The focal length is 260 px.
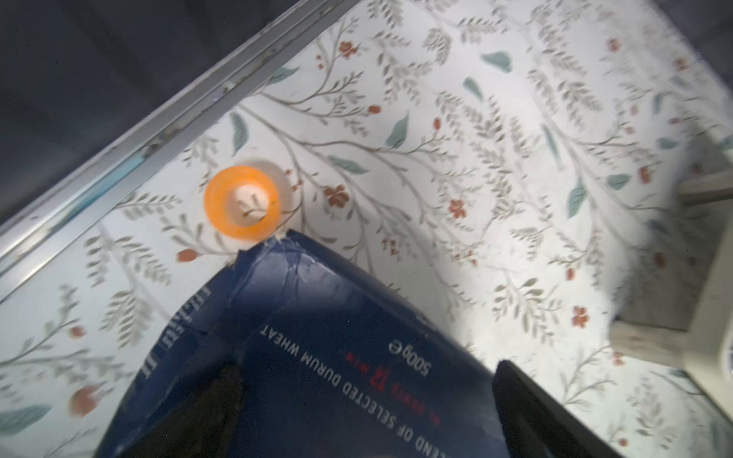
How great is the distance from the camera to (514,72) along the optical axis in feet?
0.73

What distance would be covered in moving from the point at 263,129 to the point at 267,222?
0.06 meters

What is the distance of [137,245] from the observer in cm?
14.5

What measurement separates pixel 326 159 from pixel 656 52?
1.199 feet

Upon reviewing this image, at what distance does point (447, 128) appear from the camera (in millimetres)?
200

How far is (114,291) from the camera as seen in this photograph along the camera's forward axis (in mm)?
140

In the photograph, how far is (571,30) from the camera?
0.24 metres

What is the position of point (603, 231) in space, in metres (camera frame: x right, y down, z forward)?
(0.203, 0.002, 0.219)

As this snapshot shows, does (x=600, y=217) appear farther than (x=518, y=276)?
Yes

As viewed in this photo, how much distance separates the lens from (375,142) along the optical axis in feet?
0.61

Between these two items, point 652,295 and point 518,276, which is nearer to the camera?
point 518,276

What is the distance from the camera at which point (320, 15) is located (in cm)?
19.1

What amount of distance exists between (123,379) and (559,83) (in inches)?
14.78

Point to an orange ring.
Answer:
[241, 203]

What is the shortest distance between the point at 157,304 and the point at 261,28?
0.18 meters

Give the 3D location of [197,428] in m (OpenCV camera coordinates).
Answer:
(-0.046, 0.051, 0.069)

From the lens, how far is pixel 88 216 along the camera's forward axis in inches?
5.58
